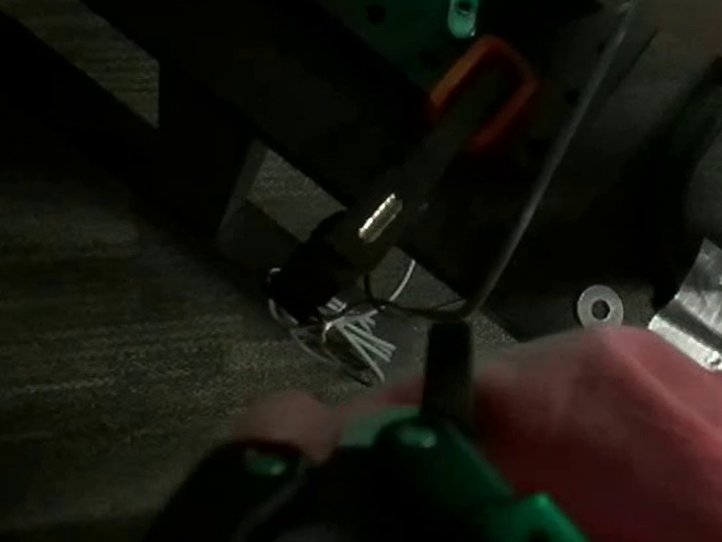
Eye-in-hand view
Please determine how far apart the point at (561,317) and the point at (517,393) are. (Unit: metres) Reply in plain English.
The actual distance between the point at (561,317) and the point at (517,393) is close to 0.212 m.
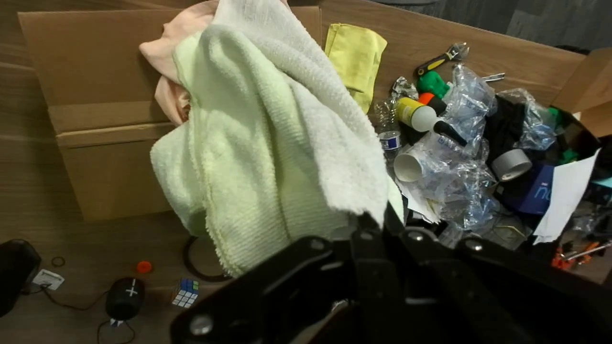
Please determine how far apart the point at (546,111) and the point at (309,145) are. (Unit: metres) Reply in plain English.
The actual distance between the point at (546,111) and the point at (309,145) is close to 1.191 m.
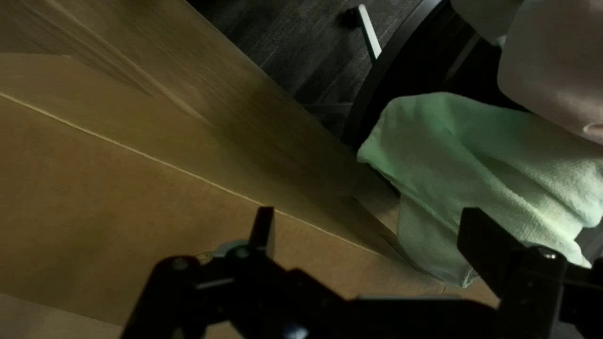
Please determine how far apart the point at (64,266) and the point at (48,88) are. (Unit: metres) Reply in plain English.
The actual distance between the point at (64,266) and the point at (48,88) is close to 0.139 m.
